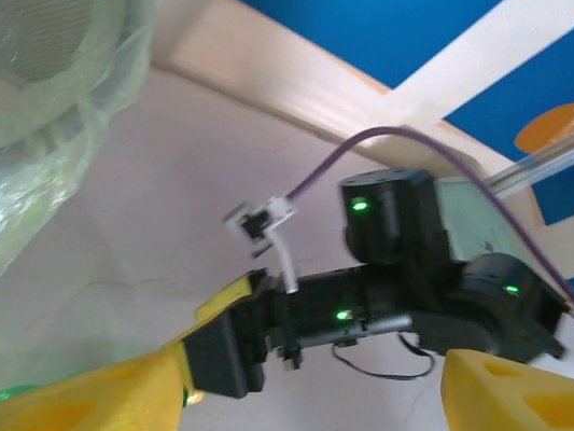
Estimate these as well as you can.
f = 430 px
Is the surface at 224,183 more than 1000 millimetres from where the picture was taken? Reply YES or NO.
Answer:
NO
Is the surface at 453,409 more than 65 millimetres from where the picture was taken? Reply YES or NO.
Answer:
YES
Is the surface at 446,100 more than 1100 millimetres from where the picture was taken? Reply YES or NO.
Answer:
NO
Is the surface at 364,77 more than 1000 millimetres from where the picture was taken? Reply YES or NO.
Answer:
NO
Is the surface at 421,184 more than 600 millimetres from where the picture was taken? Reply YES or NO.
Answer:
NO
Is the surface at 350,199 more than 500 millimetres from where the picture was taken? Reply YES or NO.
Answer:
NO
